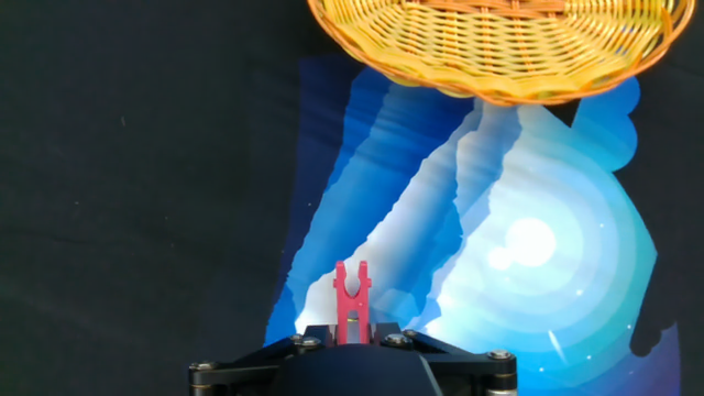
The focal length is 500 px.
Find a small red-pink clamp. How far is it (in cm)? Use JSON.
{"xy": [352, 296], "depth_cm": 29.2}
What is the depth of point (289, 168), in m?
0.30
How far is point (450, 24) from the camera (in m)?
0.30
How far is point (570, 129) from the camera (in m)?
0.31
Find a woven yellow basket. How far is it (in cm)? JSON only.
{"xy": [496, 50], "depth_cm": 30.3}
